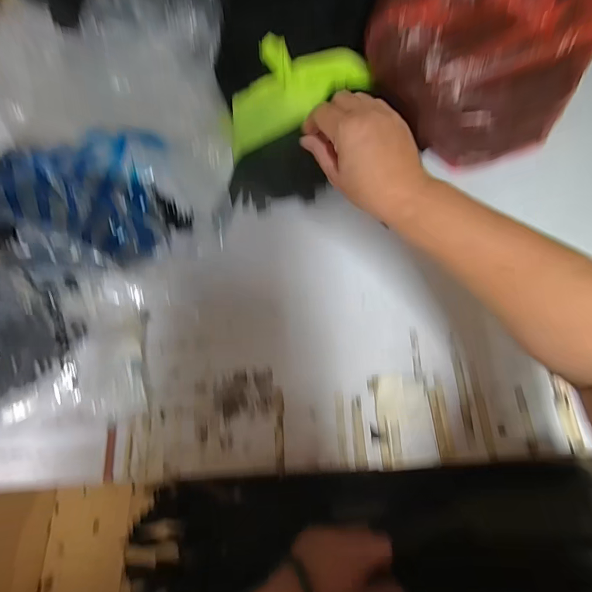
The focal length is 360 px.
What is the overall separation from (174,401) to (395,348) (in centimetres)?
26.9

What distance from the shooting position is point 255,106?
0.448 meters

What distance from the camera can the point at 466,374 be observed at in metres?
0.420

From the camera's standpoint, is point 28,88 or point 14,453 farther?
point 28,88

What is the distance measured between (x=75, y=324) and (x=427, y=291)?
16.74 inches

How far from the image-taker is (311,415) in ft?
1.358

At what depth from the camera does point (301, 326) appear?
45.0cm

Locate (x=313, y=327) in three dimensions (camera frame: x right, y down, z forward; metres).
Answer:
(0.021, 0.040, 0.449)

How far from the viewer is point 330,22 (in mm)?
469

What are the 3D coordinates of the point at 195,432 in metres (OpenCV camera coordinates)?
(-0.114, 0.154, 0.409)

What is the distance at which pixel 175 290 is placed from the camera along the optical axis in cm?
44.8

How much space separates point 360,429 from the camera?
0.406 meters

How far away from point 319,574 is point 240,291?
302 mm

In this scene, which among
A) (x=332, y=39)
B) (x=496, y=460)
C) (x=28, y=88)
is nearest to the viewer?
(x=496, y=460)

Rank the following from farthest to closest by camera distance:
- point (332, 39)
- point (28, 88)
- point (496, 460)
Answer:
point (28, 88)
point (332, 39)
point (496, 460)

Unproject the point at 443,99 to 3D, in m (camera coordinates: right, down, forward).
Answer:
(0.173, -0.231, 0.424)

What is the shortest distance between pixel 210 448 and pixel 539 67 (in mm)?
549

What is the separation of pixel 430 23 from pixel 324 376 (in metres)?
0.414

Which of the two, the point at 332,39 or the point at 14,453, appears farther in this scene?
the point at 332,39

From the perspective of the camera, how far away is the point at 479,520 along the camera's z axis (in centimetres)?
36.8

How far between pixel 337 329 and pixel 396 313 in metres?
0.076

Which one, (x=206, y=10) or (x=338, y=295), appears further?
(x=206, y=10)

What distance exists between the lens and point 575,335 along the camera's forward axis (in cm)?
24.1
